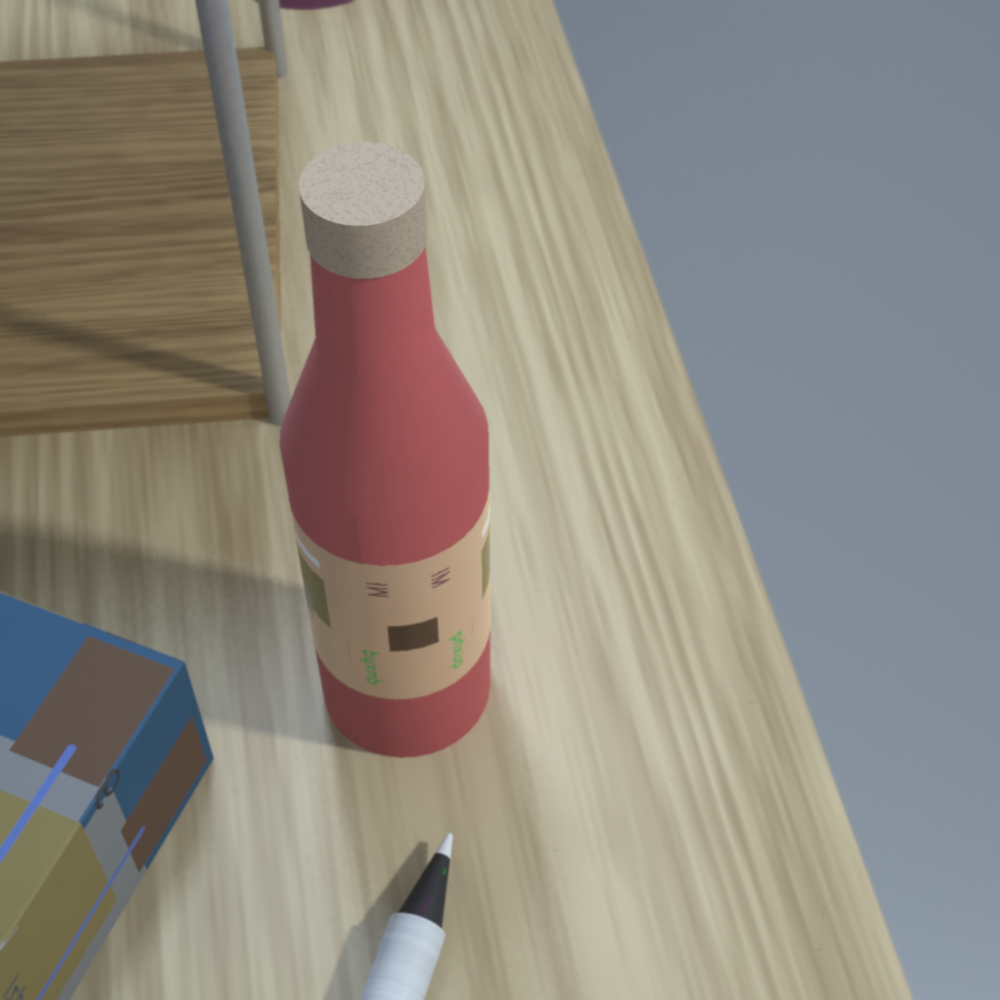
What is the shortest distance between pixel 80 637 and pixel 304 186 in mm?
188

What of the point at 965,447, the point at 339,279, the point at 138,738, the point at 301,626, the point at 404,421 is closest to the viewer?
the point at 339,279

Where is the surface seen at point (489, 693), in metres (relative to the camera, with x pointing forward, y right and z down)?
(0.548, -0.004, 0.069)

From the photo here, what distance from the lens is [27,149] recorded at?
704 millimetres

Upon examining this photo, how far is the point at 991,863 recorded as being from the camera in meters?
1.42

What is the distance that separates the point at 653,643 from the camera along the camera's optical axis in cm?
56.1

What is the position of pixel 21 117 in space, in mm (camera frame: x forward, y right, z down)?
(718, -223, -179)

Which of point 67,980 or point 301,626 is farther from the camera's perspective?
point 301,626

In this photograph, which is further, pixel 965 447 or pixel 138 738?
pixel 965 447

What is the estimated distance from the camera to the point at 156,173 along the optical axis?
69.4cm

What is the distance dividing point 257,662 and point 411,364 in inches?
7.59

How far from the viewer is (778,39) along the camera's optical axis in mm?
2182

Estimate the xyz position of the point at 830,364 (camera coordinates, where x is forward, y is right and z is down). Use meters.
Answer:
(1.801, 0.387, -0.159)

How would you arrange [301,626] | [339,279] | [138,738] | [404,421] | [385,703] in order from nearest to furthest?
[339,279], [404,421], [138,738], [385,703], [301,626]

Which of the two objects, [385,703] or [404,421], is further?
[385,703]

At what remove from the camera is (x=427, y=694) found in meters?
0.50

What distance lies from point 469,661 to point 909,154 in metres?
1.70

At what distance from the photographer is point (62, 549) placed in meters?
0.59

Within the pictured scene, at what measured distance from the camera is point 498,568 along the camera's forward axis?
58.1 centimetres

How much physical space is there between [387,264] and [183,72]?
1.370 feet

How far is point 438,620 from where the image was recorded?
0.47m

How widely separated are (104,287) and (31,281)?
1.25 inches

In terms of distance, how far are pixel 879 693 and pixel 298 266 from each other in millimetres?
1013
